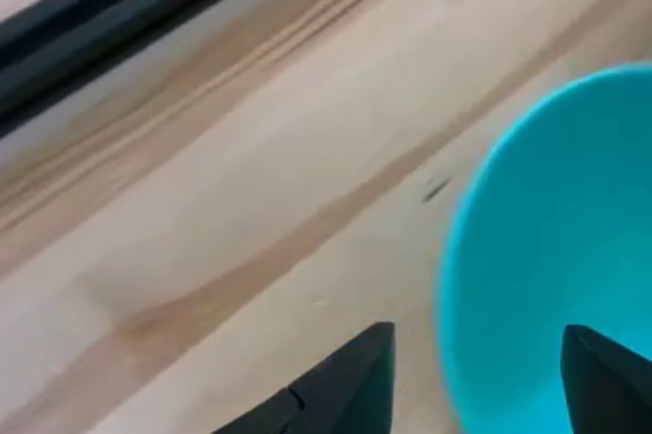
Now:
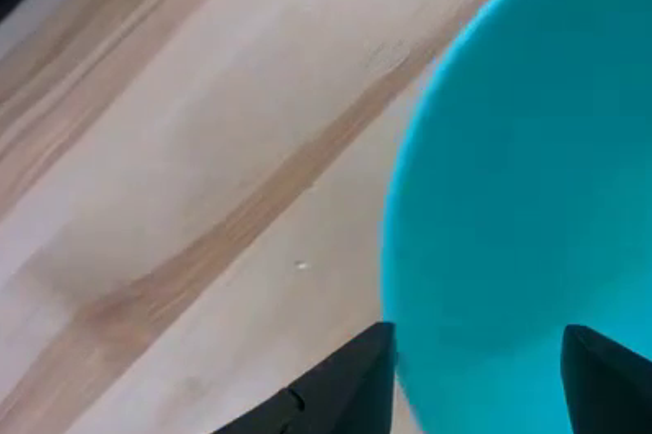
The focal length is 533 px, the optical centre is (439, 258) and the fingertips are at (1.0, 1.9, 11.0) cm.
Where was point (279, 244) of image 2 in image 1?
[301, 283]
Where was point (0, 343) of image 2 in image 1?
[43, 345]
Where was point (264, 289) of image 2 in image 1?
[284, 318]
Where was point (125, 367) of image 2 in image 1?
[151, 377]
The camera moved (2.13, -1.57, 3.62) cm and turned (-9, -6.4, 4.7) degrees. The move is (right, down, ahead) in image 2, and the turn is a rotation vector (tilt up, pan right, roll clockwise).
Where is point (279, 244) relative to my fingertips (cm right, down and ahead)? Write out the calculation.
In image 1: (301, 283)
Lens distortion: small
With the camera's turn undone = (301, 283) rotated by (9, 6.4, -4.7) degrees = (362, 208)
Shift in x = 362 - 279 = 83 px
Pixels from centre = 362 - 439 = -77 px
Depth = (focal length × move right - pixels from centre × move ahead) / shift = (533 × 2.13 - (-77) × 3.62) / 83 = (1135.29 - (-278.74)) / 83 = 1414.03 / 83 = 17.0 cm
Right of the camera = (x - centre x) × depth / focal length = (279 - 439) × 17.0 / 533 = -5.1 cm
Down from the camera = (y - centre y) × depth / focal length = (244 - 258) × 17.0 / 533 = -0.4 cm
From the fingertips = (right, down, depth) - fingertips = (-5.1, -0.4, 17.0) - (1.0, 1.9, 11.0) = (-6.1, -2.3, 6.0) cm
Would the fingertips close on that exact spot? no
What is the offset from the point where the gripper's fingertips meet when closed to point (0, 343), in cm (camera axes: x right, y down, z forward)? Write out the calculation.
In image 1: (43, 345)
Lens distortion: small
With the camera's turn undone = (43, 345) rotated by (9, 6.4, -4.7) degrees = (138, 284)
Shift in x = 138 - 0 = 138 px
Pixels from centre = 138 - 439 = -301 px
Depth = (focal length × move right - pixels from centre × move ahead) / shift = (533 × 2.13 - (-301) × 3.62) / 138 = (1135.29 - (-1089.62)) / 138 = 2224.91 / 138 = 16.1 cm
Right of the camera ≈ -13.4 cm
Down from the camera ≈ 2.6 cm
From the fingertips = (right, down, depth) - fingertips = (-13.4, 2.6, 16.1) - (1.0, 1.9, 11.0) = (-14.4, 0.7, 5.1) cm
Would the fingertips close on that exact spot? no
